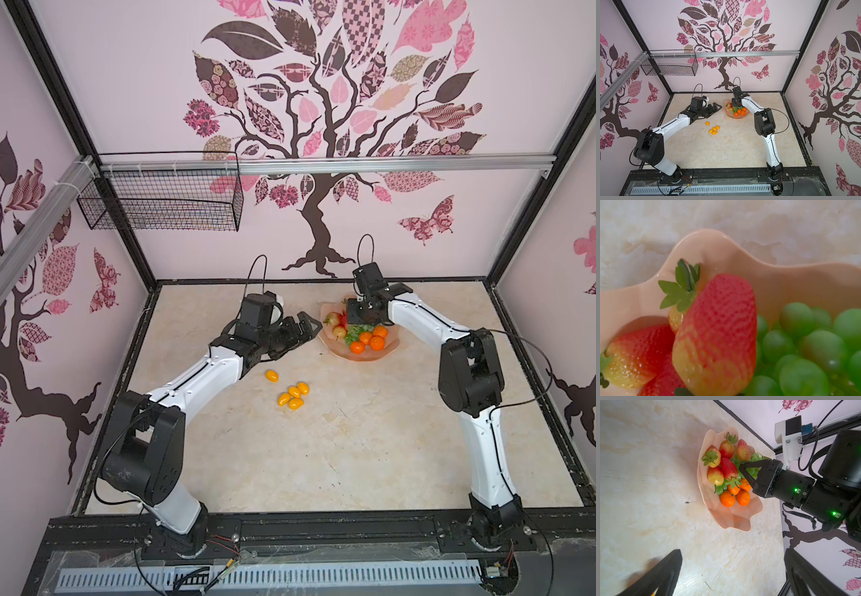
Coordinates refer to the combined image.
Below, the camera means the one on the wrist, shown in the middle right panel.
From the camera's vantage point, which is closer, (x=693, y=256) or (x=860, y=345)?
(x=860, y=345)

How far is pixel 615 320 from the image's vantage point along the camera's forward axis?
0.12 metres

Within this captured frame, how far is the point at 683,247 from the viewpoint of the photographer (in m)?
0.12

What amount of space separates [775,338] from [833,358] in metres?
0.03

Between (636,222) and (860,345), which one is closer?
(860,345)

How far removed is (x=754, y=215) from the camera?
19.7cm

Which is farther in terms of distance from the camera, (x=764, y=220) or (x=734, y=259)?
(x=764, y=220)

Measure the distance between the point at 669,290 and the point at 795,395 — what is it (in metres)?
0.10

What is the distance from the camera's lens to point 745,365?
74mm

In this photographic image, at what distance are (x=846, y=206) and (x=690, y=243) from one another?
170 mm

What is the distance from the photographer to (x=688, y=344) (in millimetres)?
71

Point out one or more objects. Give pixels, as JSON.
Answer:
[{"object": "strawberry", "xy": [715, 339]}]

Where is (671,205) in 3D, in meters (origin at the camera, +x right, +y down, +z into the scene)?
(-0.069, -0.099, 0.200)

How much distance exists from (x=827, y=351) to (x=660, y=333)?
0.355ft

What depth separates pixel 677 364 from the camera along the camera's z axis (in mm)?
72

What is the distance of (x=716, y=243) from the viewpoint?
0.399ft

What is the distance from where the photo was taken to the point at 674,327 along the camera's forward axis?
0.396ft

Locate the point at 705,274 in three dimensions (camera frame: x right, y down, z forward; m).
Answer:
(-0.019, -0.016, 0.127)
